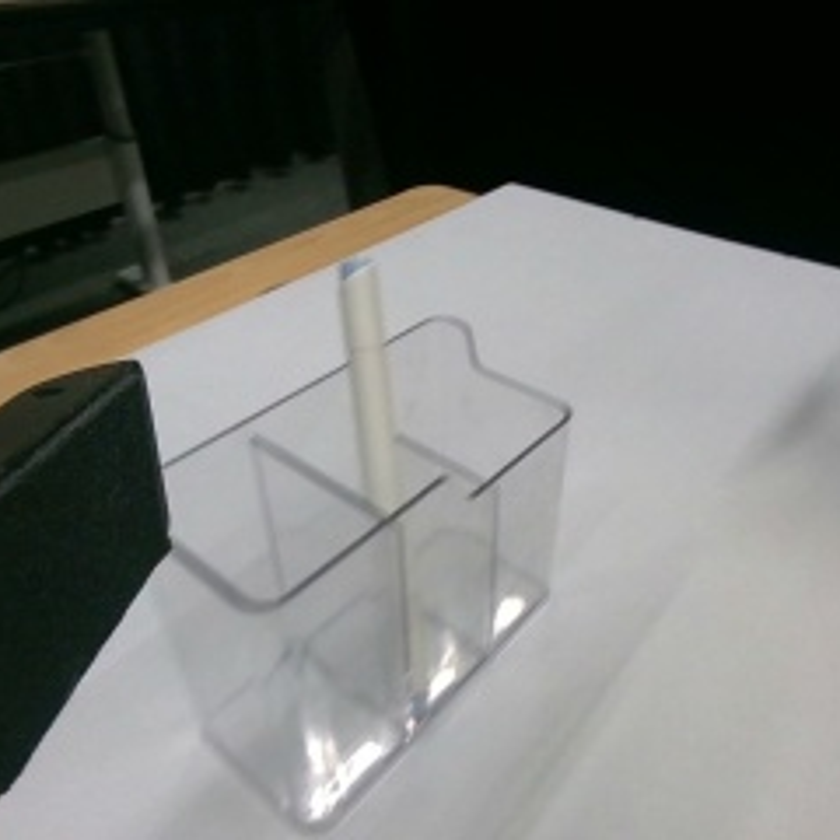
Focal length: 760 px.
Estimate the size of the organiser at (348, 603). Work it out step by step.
Actual size ~ 14.0 cm
Edge pixels: (198, 695), (512, 381)
Apparent size = sqrt((512 - 198)**2 + (695 - 381)**2) = 444 px
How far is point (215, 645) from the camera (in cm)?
19.3
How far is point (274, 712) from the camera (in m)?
0.193
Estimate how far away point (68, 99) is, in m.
1.860
